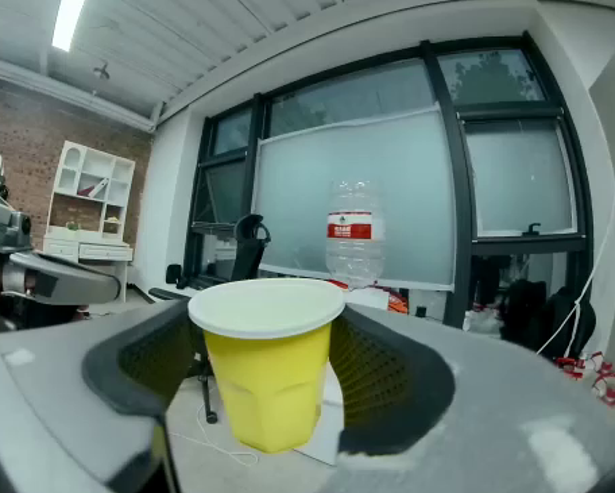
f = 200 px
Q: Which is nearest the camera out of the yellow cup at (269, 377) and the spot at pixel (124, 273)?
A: yellow cup at (269, 377)
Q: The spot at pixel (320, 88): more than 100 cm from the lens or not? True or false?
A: true
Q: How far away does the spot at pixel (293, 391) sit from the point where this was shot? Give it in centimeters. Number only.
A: 8.4
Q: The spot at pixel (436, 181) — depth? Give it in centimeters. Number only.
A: 121.3
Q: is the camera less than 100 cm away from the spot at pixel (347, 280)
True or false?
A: true
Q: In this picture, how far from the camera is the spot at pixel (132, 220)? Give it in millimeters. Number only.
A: 2182
